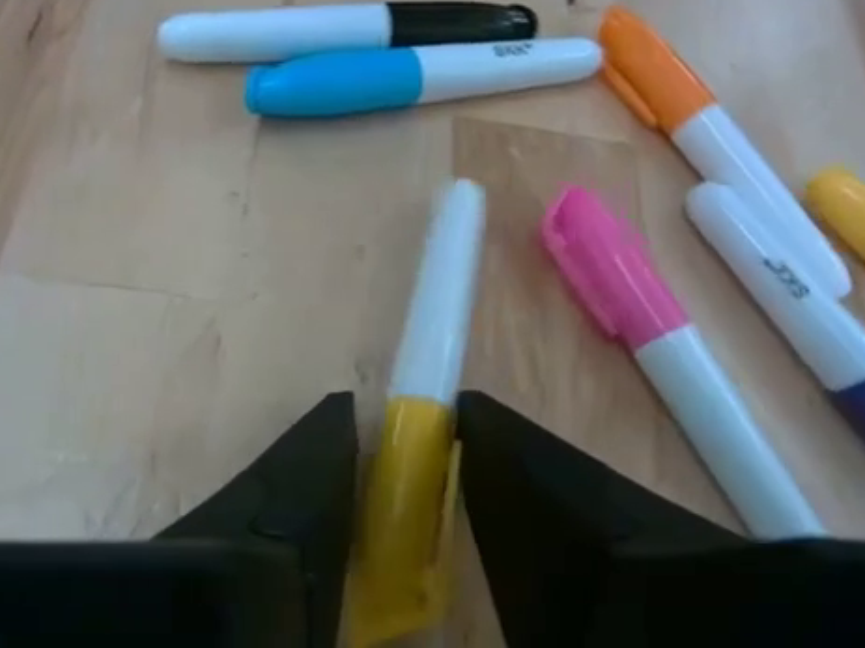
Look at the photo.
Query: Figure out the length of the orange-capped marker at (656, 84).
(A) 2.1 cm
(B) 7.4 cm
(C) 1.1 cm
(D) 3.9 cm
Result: B
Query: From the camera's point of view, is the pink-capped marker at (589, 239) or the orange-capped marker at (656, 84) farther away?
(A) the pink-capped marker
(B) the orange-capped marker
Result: B
